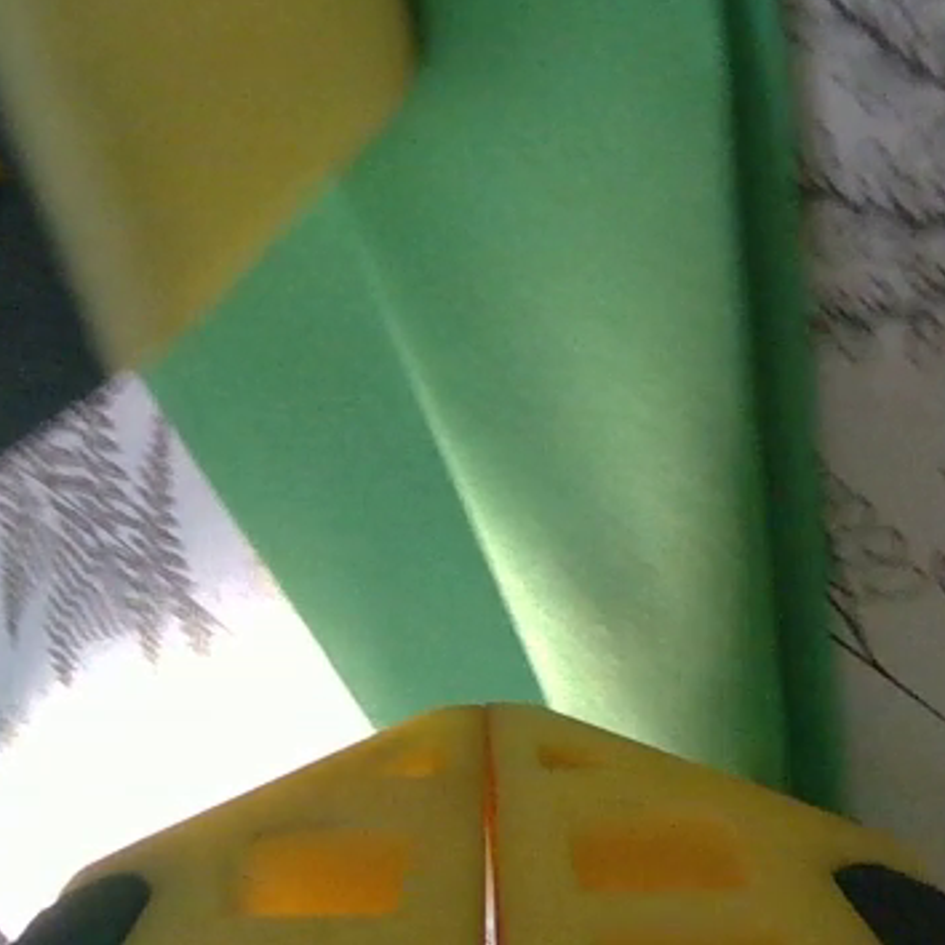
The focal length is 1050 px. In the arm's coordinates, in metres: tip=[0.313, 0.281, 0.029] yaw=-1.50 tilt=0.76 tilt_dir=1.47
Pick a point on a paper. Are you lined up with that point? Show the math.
Paper: pixel (551, 249)
Spot straight below the gripper: (592, 676)
Offset right in the image ≈ -0.004 m
Offset up in the image ≈ 0.043 m
Image right, in the arm's axes = (cos(yaw), sin(yaw)) = (cos(-1.50), sin(-1.50)) = (0.071, -0.997)
Image up, in the arm's axes = (-sin(yaw), cos(yaw)) = (0.997, 0.071)
Move = offset right × image right + offset up × image up = -0.004 × (0.071, -0.997) + 0.043 × (0.997, 0.071) = (0.043, 0.007) m
Target = tip + move = (0.313, 0.281) + (0.043, 0.007) = (0.356, 0.288) m
Distance to move = √(0.043² + 0.007²) = 0.044 m
Lined up (within 0.02 m)? 0.044 ≥ 0.02, so no
